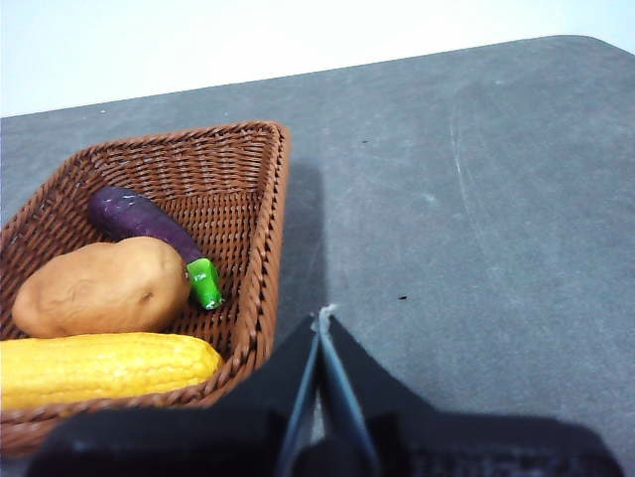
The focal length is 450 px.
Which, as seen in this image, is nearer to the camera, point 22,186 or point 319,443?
point 319,443

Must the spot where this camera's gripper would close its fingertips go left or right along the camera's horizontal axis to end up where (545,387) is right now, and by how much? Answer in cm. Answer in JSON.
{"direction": "right", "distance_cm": 11.2}

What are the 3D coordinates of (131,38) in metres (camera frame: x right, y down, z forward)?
(-0.283, -0.290, 0.656)

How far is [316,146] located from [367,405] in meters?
0.427

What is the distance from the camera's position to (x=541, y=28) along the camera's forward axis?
0.685 m

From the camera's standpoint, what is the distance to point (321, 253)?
13.33 inches

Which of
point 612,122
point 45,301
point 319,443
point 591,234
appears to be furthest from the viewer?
point 612,122

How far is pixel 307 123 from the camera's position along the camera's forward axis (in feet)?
1.767

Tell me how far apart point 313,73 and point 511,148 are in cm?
37.3

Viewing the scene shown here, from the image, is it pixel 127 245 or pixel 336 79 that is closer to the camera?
pixel 127 245

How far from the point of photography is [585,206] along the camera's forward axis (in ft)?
1.126

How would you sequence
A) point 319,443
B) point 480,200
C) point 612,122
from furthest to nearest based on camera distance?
1. point 612,122
2. point 480,200
3. point 319,443

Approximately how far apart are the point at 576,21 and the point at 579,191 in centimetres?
46.8

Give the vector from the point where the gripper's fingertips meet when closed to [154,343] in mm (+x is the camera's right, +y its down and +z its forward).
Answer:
(-85, 27, 90)

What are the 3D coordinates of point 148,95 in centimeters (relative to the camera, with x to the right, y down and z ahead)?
(-27.8, -22.1, 70.5)

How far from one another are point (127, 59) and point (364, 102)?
0.373 meters

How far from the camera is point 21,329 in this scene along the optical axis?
23.6cm

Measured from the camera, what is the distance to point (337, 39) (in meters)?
0.675

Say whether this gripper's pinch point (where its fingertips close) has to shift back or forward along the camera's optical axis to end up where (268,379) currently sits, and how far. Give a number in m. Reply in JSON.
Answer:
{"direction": "back", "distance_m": 0.045}

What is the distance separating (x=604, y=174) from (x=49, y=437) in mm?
422

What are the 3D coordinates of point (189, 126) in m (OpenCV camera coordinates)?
(-0.176, -0.143, 0.580)

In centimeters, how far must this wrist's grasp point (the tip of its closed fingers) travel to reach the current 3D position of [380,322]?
15.1

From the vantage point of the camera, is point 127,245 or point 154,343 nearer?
point 154,343

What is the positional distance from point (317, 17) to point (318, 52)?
0.048m

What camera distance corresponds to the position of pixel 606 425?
8.28 inches

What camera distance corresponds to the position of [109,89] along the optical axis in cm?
69.7

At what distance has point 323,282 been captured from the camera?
12.32 inches
